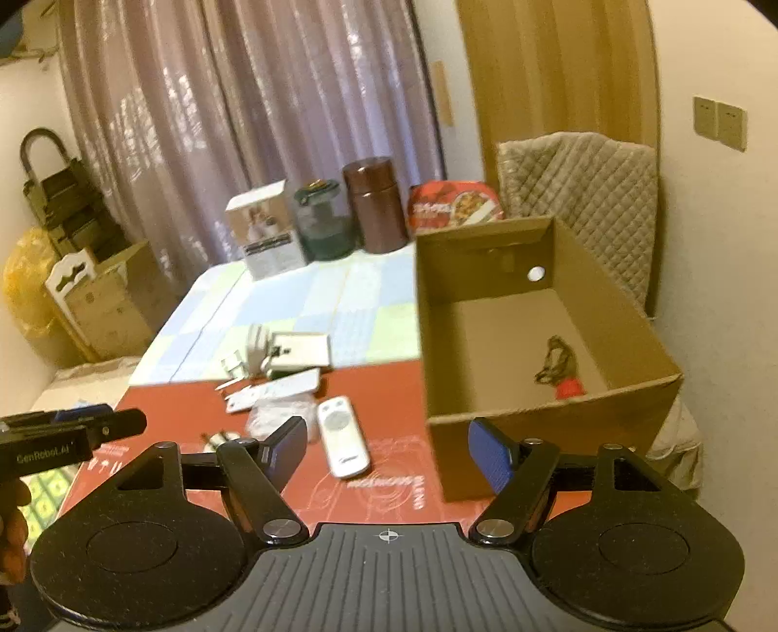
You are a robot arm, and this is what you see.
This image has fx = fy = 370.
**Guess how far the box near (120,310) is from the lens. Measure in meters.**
1.124 m or so.

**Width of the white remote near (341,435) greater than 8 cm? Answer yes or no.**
No.

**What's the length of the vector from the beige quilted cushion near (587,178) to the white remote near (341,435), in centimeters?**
About 73.6 cm, straight-line.

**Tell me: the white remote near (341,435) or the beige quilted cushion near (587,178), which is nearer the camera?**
Going with the white remote.

